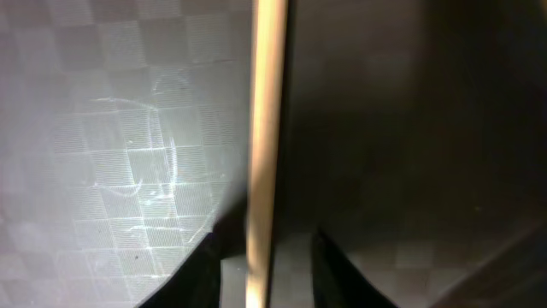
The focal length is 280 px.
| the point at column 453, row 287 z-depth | 10.2 centimeters |
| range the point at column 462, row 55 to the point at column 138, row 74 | 9.3 centimeters |
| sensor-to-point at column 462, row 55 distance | 7.7 centimeters |
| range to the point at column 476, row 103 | 8.1 centimeters |
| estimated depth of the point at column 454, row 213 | 9.2 centimeters |
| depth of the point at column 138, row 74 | 8.2 centimeters |
